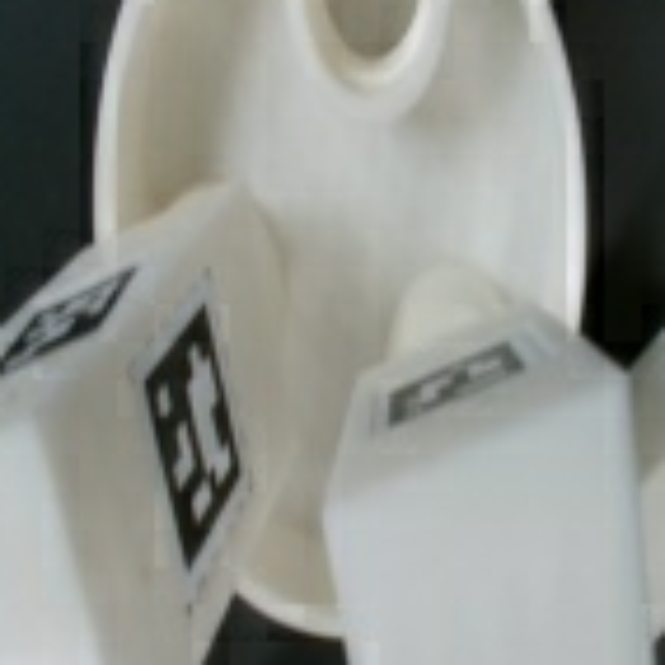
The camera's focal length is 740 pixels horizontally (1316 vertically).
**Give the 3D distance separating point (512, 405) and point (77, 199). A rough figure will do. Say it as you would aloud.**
one hundred thirty-three millimetres

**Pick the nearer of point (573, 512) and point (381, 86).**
point (573, 512)

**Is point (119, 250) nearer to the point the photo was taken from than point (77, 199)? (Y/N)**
Y

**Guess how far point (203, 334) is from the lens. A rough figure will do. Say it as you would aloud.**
one hundred thirty-four millimetres

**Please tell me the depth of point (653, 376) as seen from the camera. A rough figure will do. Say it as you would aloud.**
one hundred seventy-one millimetres

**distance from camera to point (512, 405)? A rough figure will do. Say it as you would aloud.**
eighty-eight millimetres

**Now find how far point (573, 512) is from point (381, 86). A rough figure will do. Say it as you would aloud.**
seventy-seven millimetres

